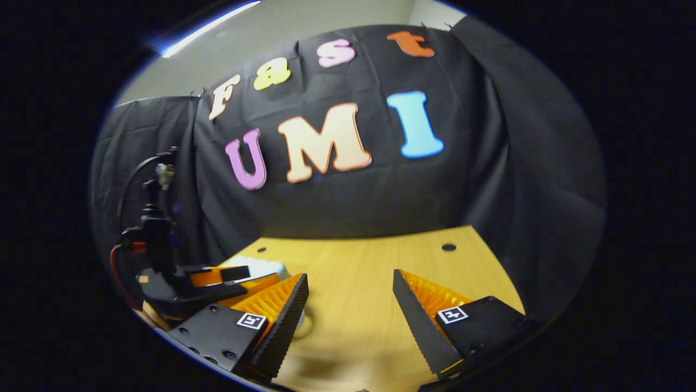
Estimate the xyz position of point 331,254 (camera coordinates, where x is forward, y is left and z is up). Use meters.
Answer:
(0.679, 0.069, -0.249)

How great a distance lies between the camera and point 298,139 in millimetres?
698

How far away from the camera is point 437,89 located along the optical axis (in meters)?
0.525

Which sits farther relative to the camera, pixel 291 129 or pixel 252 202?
pixel 252 202

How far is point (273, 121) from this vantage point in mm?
696

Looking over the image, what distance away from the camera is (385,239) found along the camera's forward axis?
28.44 inches

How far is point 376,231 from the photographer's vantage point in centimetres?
74.9

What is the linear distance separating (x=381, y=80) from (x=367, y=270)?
86.5 centimetres

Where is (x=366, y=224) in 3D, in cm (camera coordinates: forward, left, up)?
(74.5, -7.7, -11.4)

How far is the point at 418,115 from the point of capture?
1.910ft

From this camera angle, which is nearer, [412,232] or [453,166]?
[453,166]

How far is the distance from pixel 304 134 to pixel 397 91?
458mm

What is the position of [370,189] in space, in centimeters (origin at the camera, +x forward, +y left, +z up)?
(69.9, -8.7, 5.0)

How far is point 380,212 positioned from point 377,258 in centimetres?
22.0

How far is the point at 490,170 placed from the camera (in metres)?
0.577

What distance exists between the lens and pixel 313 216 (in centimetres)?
78.2

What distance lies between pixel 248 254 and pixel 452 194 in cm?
101.9

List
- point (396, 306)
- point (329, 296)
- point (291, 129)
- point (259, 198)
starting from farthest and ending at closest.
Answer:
point (259, 198) > point (291, 129) > point (329, 296) > point (396, 306)

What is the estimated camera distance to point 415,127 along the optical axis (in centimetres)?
59.8

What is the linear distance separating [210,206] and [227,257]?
0.435m

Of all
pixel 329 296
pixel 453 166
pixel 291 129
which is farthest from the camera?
pixel 291 129

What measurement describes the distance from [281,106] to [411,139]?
0.621 m

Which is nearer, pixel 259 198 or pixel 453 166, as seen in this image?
pixel 453 166
